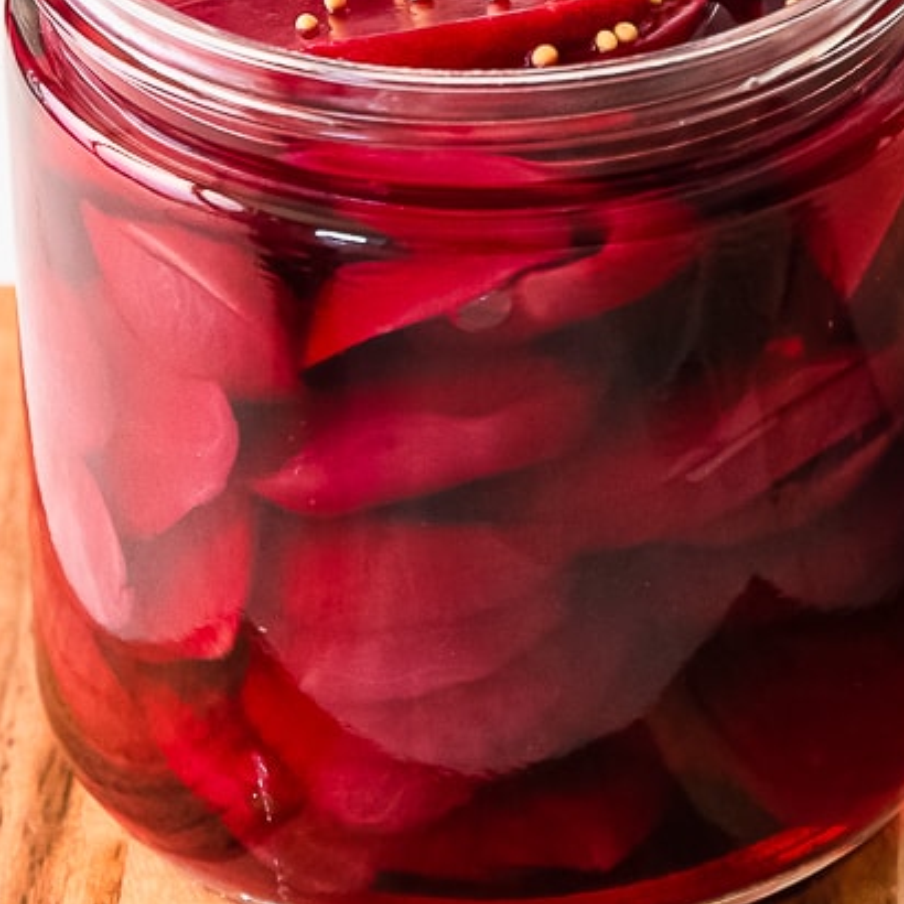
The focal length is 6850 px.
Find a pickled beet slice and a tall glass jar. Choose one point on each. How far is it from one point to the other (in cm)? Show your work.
Pickled beet slice: at (569, 664), depth ≈ 61.2 cm
Tall glass jar: at (499, 336), depth ≈ 60.1 cm
Difference in the image plane ≈ 3.1 cm
Depth difference = 61.2 - 60.1 = 1.1 cm
Straight-line distance = sqrt(difference in the image plane^2 + depth difference^2) = sqrt(3.1^2 + 1.1^2) = 3.3 cm
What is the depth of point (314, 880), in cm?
62.8
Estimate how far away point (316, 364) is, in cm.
60.6
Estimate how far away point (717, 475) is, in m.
0.610
